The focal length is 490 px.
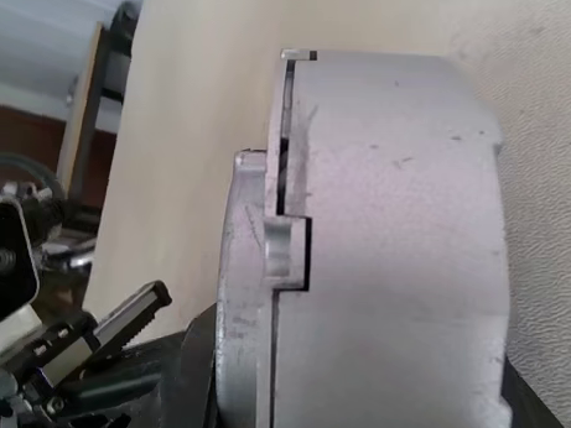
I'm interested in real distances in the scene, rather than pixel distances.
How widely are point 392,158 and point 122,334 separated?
0.137 meters

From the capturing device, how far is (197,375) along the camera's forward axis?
0.071 metres

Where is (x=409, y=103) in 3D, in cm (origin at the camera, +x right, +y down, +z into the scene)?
(1.7, -1.5, 6.8)

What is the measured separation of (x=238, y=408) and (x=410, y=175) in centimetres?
3.9

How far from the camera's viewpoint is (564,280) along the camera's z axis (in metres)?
0.101

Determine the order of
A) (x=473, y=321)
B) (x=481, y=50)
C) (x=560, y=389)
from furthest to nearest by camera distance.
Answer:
(x=481, y=50) → (x=560, y=389) → (x=473, y=321)

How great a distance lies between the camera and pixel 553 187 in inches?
4.28

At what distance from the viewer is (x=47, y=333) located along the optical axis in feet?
0.498

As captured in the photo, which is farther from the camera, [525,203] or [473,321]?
[525,203]

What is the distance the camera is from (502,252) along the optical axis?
0.059 meters

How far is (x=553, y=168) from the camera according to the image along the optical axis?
110mm

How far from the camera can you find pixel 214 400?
0.224 ft

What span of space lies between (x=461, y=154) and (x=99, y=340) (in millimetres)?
139

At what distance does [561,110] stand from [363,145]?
0.073 metres

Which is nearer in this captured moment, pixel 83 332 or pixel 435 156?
pixel 435 156

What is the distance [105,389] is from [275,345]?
10.6 centimetres

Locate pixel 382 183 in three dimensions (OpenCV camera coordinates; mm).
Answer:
(12, -4, 61)

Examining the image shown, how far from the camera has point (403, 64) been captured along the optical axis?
77 millimetres

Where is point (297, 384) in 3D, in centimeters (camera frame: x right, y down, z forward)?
(0.2, 2.0, 5.6)

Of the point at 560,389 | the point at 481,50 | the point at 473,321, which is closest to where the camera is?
the point at 473,321

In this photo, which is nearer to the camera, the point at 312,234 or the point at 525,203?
the point at 312,234

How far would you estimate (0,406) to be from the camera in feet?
0.468
